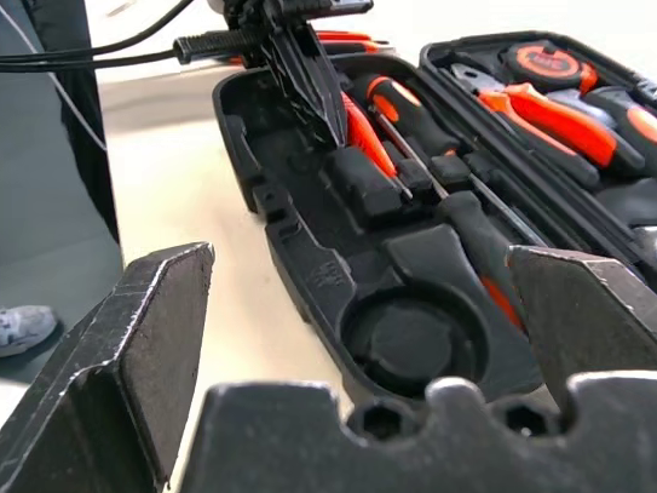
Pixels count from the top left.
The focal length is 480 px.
Which is at a greater distance from the camera, the point at <311, 227> or the point at <104, 107>?
the point at <104, 107>
Which is at a greater distance from the camera, the point at <316, 127> or the point at <499, 279>?
the point at <316, 127>
Which is at a greater distance from the camera, the point at <574, 285> or the point at <522, 133>?
the point at <522, 133>
